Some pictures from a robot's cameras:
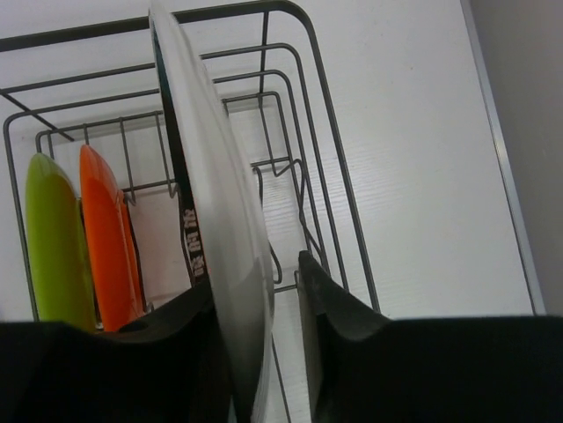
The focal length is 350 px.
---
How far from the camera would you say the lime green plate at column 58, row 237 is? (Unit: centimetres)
17.8 cm

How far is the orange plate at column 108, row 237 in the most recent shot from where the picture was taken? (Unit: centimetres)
17.4 cm

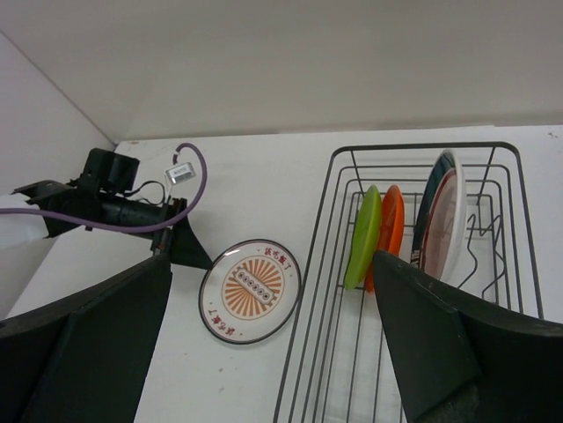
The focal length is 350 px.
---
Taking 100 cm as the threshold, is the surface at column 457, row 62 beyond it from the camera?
No

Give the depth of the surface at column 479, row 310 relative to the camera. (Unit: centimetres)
8.0 cm

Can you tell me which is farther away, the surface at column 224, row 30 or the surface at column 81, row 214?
The surface at column 224, row 30

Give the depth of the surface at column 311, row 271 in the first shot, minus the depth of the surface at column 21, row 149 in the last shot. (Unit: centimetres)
-66.1 cm

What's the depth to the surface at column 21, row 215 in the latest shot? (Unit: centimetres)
41.5 cm

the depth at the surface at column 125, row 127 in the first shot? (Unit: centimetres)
31.7 cm

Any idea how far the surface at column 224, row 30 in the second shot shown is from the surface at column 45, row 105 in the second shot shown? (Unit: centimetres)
52.1 cm

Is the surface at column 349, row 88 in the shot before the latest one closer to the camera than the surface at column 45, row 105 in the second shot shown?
Yes

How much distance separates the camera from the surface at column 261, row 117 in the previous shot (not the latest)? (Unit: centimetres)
32.7 cm

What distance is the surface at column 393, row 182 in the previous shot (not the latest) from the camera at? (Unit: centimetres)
33.1 cm

